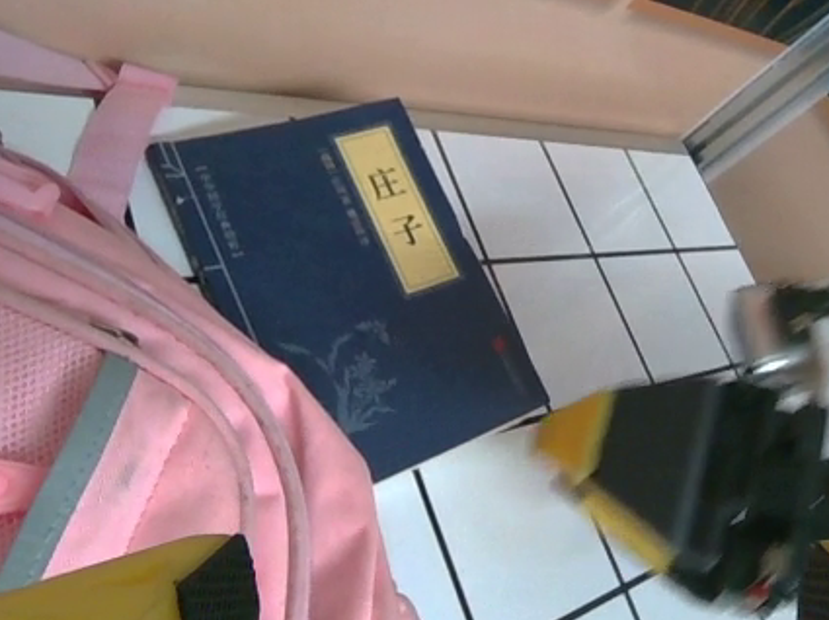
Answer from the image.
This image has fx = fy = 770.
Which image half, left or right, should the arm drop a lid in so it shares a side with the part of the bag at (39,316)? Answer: left
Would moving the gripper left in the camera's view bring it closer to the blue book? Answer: yes
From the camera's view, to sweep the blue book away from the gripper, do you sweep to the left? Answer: yes
